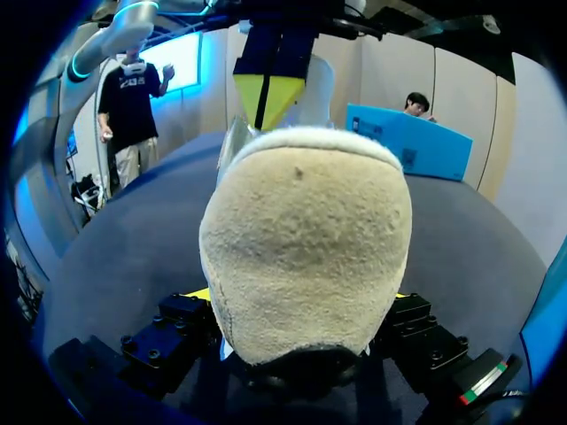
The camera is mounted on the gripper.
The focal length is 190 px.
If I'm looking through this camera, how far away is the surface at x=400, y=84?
128.7 cm
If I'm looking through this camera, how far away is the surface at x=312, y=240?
4.8 cm
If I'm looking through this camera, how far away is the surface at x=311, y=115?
10.3 cm
